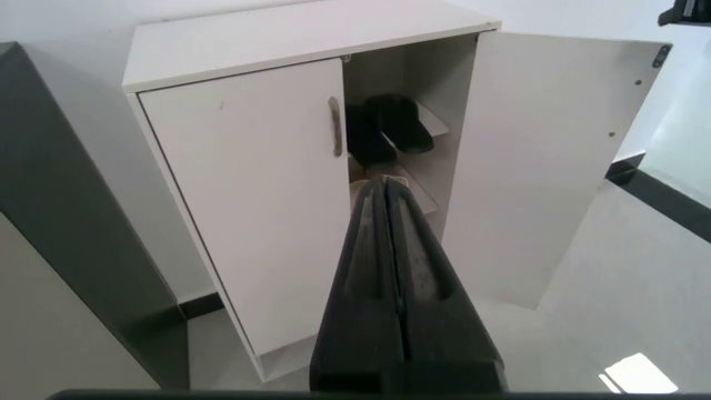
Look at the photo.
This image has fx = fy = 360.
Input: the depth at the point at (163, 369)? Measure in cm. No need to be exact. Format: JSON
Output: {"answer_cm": 76}
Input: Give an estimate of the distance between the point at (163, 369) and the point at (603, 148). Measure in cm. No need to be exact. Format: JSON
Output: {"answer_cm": 97}
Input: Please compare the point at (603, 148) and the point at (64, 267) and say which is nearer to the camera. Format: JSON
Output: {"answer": "point at (64, 267)"}
